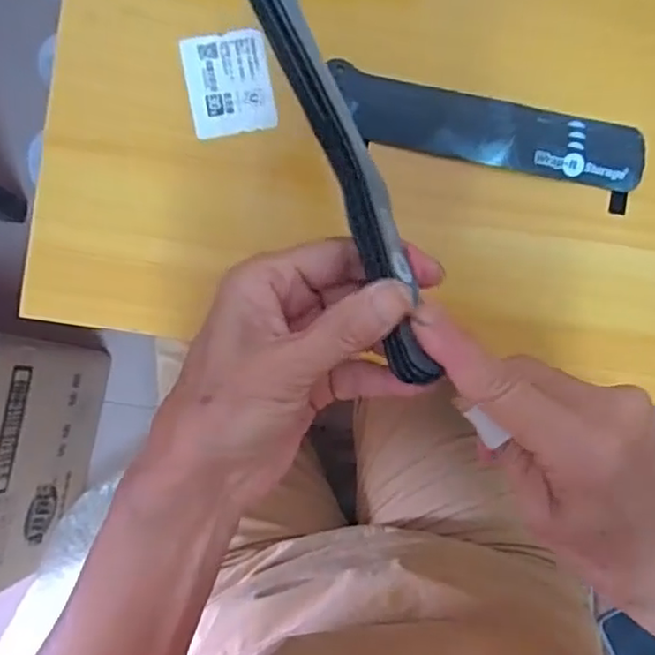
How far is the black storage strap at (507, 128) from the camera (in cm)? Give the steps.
Opposite edges: (337, 86), (642, 176)
Actual span ≈ 19.4 cm
Span in pixels = √((642 − 337)² + (176 − 86)²) = 318 px
Focal length ≈ 630 px
Distance = focal length × actual span ÷ span in pixels = 630 × 19.4 ÷ 318 = 38.4 cm
